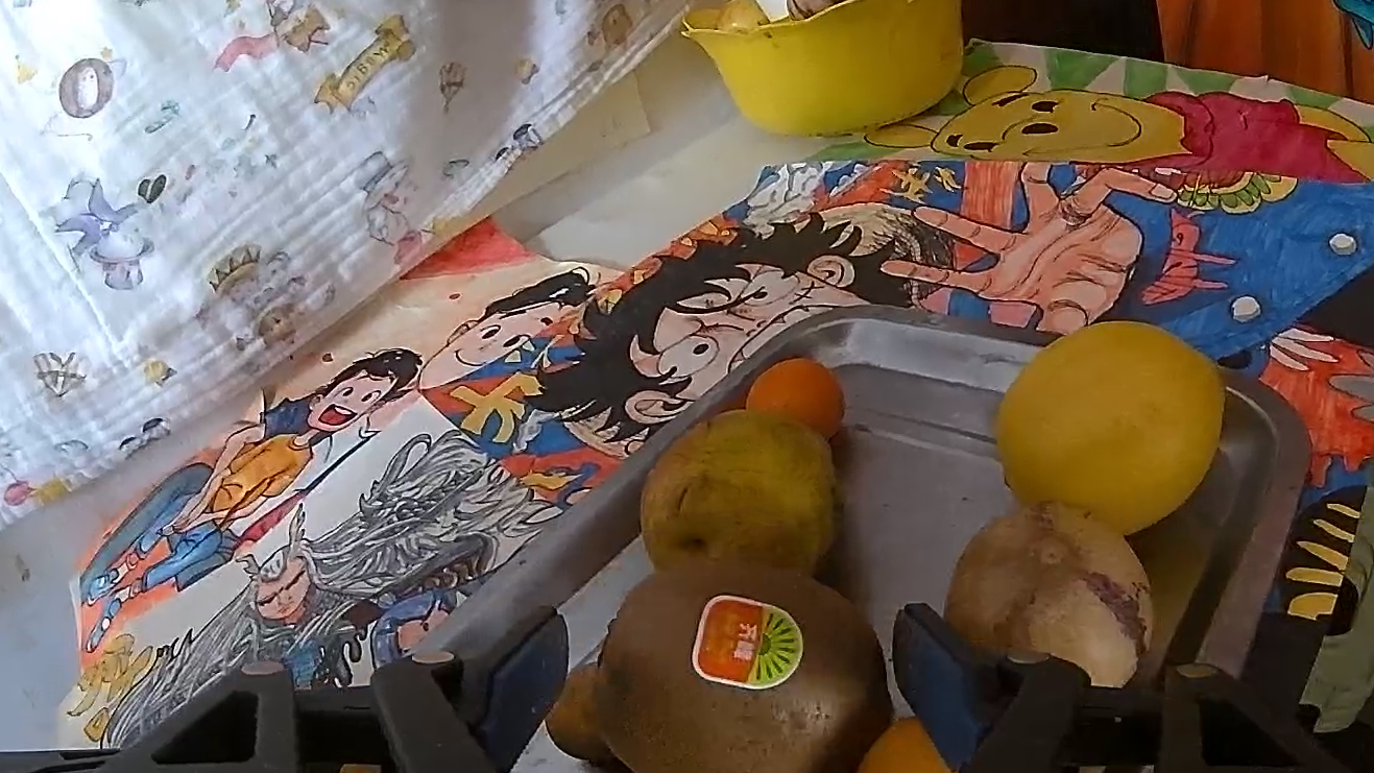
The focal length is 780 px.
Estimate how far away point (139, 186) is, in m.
0.325
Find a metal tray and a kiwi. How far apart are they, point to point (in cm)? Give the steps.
Metal tray: at (930, 468), depth: about 24.0 cm
Kiwi: at (746, 687), depth: about 14.6 cm
Difference in the image plane: about 7.1 cm
Depth difference = 24.0 - 14.6 = 9.4 cm
Total distance = sqrt(difference in the image plane^2 + depth difference^2) = sqrt(7.1^2 + 9.4^2) = 11.8 cm
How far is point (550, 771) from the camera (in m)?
0.194
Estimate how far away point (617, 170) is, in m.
0.566
